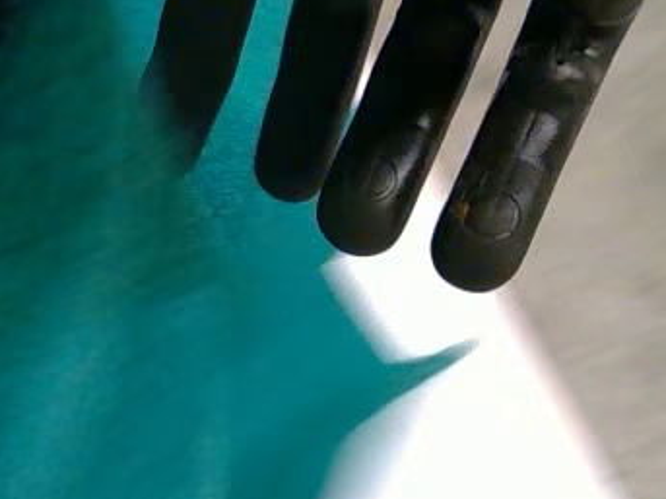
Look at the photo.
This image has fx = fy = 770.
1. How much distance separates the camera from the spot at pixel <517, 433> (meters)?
Close to 0.563 m.
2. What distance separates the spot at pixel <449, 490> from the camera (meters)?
I'd say 0.451 m.
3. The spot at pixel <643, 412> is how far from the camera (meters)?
It's 0.628 m away.
